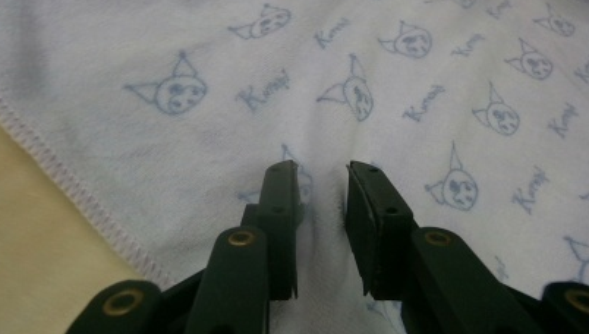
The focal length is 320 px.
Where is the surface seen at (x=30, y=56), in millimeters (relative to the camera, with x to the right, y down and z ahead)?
(-96, -40, 113)

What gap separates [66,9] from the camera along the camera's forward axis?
0.427 ft

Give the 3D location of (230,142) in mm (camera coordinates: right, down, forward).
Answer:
(-24, -9, 117)

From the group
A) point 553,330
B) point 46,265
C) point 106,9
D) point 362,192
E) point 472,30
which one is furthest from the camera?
point 472,30

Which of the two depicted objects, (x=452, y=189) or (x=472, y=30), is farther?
(x=472, y=30)

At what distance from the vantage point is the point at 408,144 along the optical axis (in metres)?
0.147

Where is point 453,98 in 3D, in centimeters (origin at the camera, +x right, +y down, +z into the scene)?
(8.5, -3.7, 17.1)

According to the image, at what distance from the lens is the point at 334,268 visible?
0.098m

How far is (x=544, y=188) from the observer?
158 mm

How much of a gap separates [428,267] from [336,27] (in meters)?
0.152

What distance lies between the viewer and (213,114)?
0.123 meters

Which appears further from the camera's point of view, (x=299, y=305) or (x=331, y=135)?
(x=331, y=135)

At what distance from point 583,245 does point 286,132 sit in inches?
5.46

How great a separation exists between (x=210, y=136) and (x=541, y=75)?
205mm

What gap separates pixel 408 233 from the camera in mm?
75

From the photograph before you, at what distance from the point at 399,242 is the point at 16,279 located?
126mm

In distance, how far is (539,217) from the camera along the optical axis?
0.145 metres

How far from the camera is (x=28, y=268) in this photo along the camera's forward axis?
0.358 feet

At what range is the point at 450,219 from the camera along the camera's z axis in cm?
13.2

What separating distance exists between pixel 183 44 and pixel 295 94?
2.14 inches

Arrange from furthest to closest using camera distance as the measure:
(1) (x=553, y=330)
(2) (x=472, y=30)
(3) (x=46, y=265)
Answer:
1. (2) (x=472, y=30)
2. (3) (x=46, y=265)
3. (1) (x=553, y=330)

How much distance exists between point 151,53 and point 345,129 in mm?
87

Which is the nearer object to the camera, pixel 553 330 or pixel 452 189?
pixel 553 330
